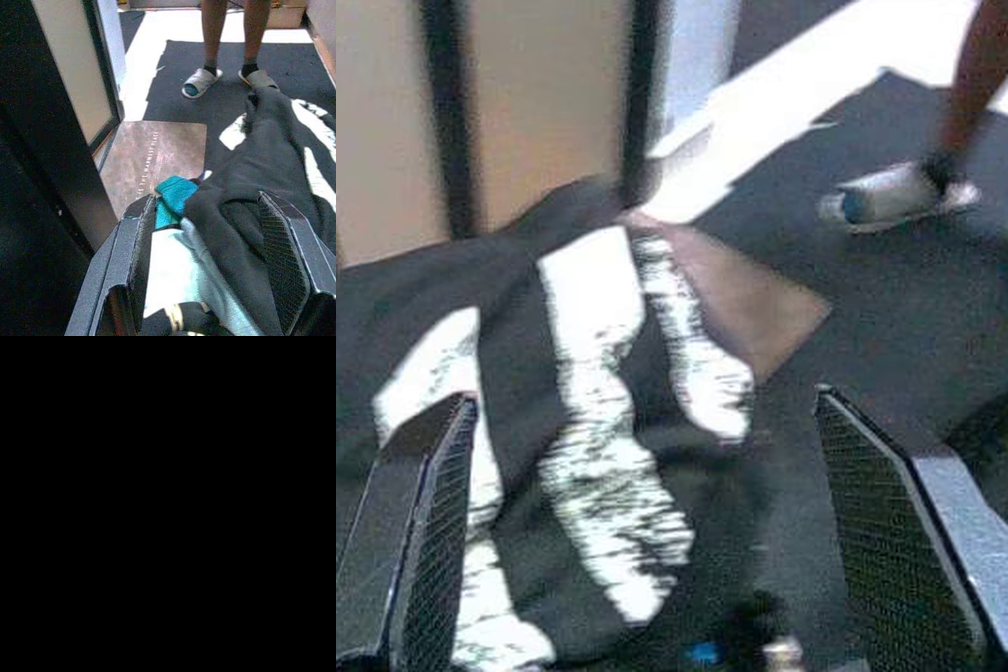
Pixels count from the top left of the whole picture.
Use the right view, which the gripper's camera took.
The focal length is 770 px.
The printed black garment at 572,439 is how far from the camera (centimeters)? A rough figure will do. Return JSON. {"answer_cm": 26}
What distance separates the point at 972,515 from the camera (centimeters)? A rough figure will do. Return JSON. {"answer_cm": 8}
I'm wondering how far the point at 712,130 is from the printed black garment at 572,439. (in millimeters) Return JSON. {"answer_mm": 1059}
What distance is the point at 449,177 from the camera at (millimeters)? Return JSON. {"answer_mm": 912}
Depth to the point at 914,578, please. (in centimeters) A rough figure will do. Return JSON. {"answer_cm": 8}
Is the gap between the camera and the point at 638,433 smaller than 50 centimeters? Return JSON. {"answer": true}
